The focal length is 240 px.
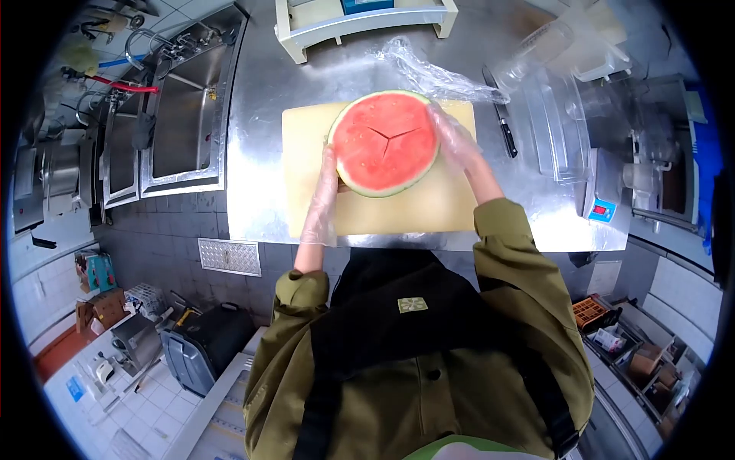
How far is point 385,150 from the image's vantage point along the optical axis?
0.394m

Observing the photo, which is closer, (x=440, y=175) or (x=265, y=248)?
(x=440, y=175)

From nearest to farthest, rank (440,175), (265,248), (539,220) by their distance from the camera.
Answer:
1. (440,175)
2. (539,220)
3. (265,248)

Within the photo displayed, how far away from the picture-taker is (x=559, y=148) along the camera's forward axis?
496 millimetres

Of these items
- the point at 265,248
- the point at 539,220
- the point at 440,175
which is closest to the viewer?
the point at 440,175

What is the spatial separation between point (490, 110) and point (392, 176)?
1.094ft

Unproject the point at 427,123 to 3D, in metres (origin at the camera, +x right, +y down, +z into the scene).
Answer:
(0.102, -0.194, 0.388)

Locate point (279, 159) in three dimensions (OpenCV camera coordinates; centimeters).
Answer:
(-22.9, -18.0, 54.3)

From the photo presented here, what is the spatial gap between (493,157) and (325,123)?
415 mm

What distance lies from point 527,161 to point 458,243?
0.299 metres

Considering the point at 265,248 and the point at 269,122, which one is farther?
the point at 265,248

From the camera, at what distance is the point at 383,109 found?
38.2 cm

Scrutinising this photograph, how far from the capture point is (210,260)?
58.04 inches

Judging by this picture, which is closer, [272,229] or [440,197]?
[440,197]

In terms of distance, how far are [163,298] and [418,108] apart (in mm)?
2430

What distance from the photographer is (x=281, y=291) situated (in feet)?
1.240

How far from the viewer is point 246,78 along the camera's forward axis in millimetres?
479

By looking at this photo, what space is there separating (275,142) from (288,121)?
0.221ft

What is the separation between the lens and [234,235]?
60.5 cm

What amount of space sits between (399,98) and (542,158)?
17.34 inches

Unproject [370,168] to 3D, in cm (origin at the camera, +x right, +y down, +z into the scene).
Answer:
(-0.1, -11.0, 40.8)

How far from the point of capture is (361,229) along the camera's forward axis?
556mm

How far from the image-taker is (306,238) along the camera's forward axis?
1.268ft
